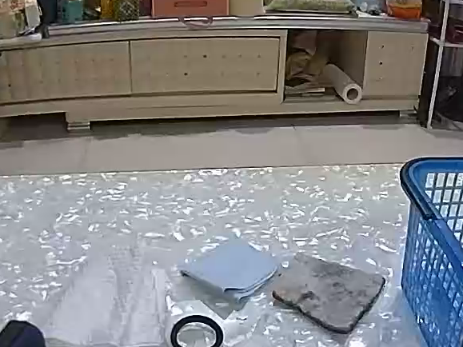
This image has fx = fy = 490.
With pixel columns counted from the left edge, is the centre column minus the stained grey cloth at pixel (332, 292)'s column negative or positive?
negative
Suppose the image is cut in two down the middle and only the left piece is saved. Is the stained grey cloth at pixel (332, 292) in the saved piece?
no
